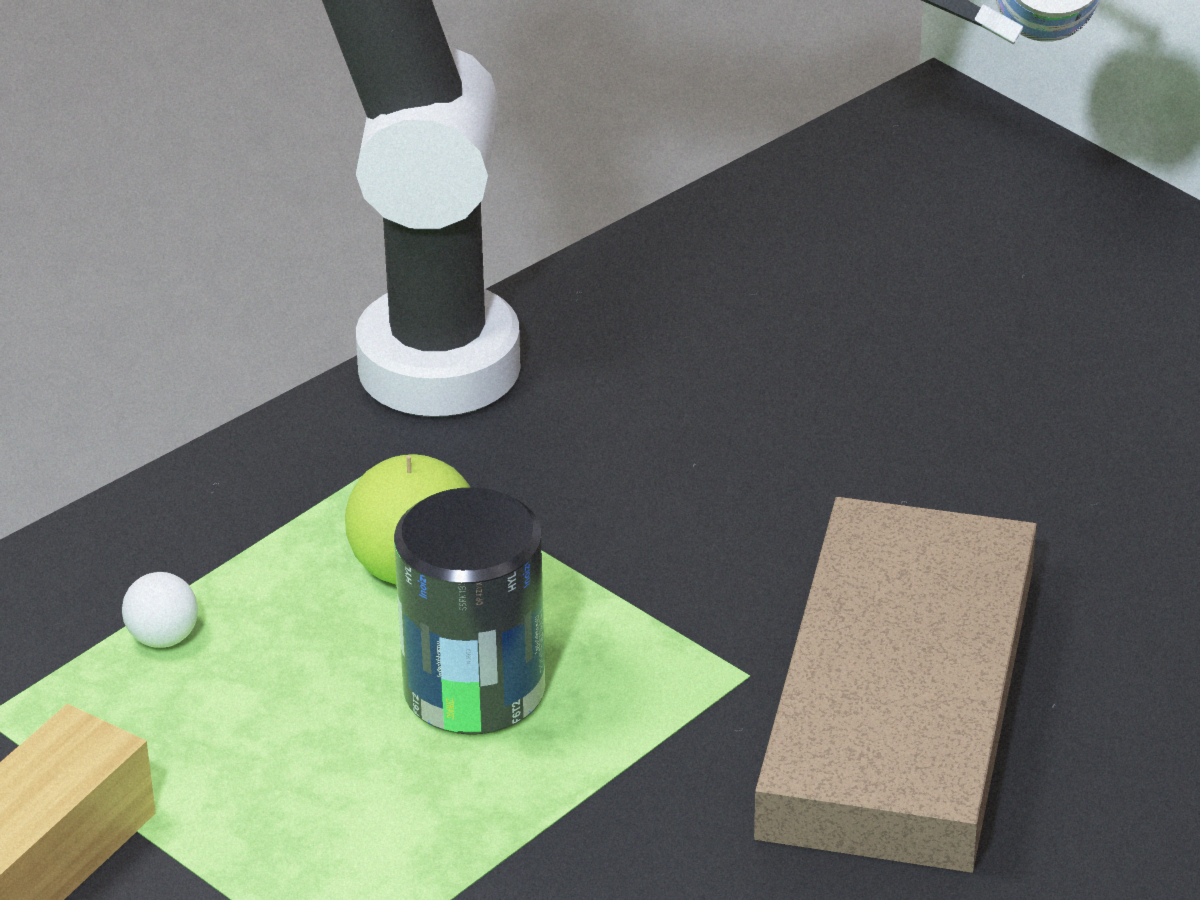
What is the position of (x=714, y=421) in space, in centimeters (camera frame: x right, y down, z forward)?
(6.6, -1.6, 197.7)

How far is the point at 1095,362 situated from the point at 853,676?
35.2 centimetres

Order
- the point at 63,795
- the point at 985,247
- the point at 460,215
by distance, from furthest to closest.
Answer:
the point at 985,247
the point at 460,215
the point at 63,795

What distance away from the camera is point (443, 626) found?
172.3cm

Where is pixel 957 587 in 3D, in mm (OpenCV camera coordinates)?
(187, 72, 1806)

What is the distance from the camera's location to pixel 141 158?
11.024 ft

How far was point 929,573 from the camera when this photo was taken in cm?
181.5

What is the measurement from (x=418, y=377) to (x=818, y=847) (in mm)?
410

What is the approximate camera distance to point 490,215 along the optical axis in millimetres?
3276

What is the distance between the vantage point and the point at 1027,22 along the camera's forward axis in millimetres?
1812

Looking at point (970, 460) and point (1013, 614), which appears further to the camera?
point (970, 460)

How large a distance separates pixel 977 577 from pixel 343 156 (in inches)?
64.91

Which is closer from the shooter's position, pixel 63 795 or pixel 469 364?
pixel 63 795

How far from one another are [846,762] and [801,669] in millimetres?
72

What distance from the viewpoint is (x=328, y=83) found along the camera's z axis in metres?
3.464

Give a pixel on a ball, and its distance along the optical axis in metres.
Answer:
(159, 609), 1.800 metres

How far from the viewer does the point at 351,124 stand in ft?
11.169

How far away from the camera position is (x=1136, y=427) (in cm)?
196.9
